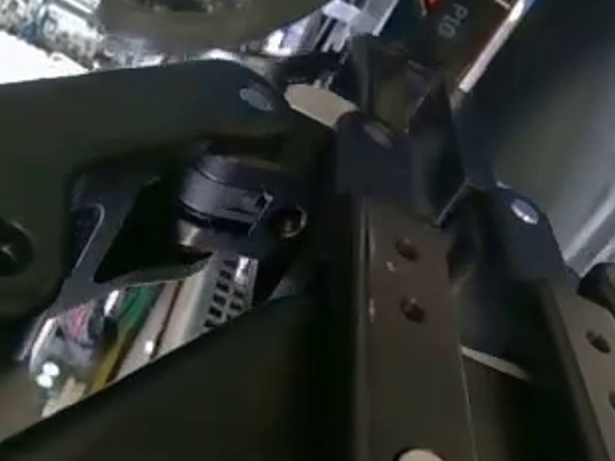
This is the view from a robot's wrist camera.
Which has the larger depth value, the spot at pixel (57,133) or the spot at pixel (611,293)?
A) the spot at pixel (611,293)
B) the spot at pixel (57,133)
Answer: A) the spot at pixel (611,293)
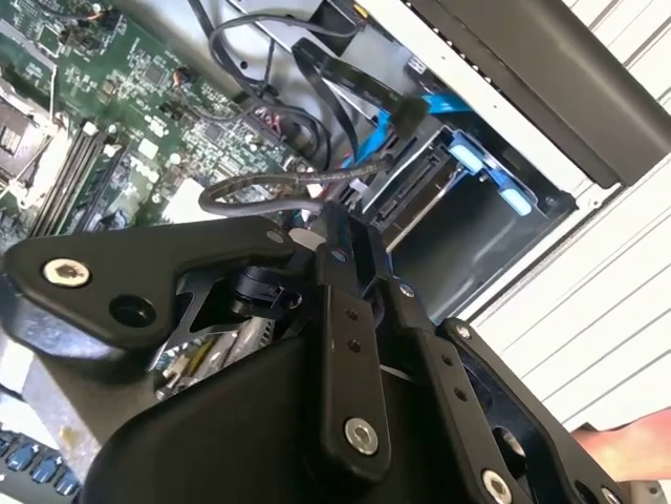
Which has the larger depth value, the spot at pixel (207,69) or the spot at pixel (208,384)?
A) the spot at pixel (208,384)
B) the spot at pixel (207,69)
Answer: B) the spot at pixel (207,69)
